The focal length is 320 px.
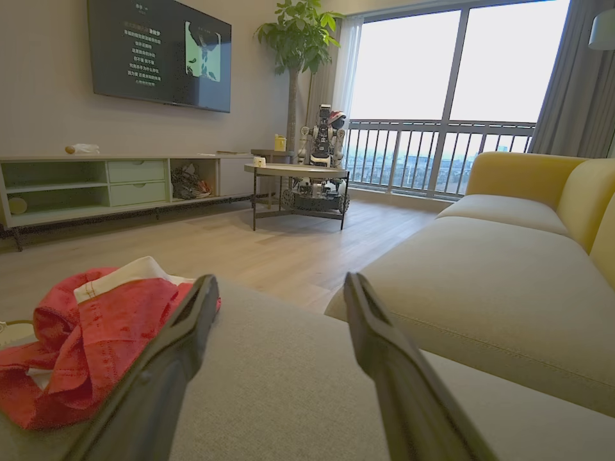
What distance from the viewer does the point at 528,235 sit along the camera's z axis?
4.100 feet

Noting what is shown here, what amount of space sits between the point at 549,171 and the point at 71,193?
322.8 cm

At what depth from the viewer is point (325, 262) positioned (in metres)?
1.826

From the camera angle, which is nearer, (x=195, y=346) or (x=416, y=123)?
(x=195, y=346)

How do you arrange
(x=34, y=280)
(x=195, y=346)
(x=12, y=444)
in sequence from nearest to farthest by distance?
(x=195, y=346), (x=12, y=444), (x=34, y=280)

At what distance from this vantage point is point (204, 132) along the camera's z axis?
2.904 m

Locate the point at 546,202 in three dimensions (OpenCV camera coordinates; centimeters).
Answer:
(167.4, -19.1, 237.9)

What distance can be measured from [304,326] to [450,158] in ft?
12.474

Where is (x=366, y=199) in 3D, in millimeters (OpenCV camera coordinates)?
(734, -388, 4171)

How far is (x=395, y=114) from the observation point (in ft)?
13.234

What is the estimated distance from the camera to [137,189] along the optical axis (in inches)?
81.88

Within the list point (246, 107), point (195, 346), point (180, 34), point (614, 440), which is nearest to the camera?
point (195, 346)

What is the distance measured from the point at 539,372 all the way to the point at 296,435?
43.9 cm

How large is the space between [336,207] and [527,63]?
2.284 m

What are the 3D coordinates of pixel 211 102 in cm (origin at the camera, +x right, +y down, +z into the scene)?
(-85.3, -113.3, 282.6)

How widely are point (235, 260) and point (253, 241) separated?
405mm

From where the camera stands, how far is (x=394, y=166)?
4089 millimetres

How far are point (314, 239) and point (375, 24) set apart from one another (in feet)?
10.321

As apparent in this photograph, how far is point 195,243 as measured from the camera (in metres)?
1.957

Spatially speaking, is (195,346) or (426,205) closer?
(195,346)

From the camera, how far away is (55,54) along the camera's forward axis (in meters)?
1.840

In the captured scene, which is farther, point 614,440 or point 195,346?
point 614,440

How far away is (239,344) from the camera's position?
0.385 metres
